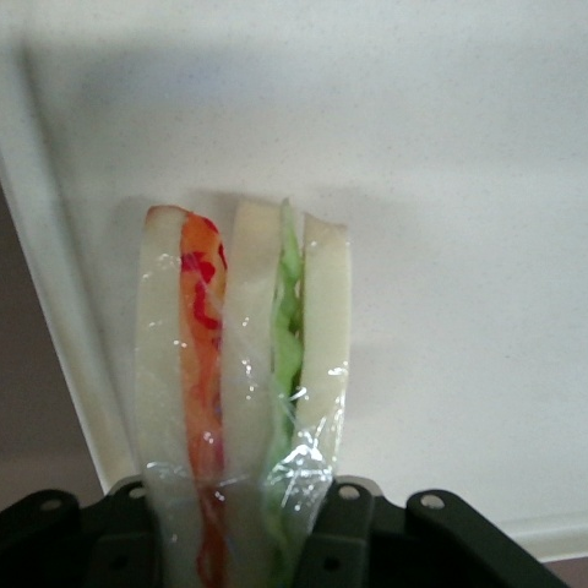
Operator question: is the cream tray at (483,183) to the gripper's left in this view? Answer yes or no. No
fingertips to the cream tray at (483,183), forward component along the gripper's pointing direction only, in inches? Around 0.2 inches
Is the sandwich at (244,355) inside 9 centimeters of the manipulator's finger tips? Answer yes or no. Yes
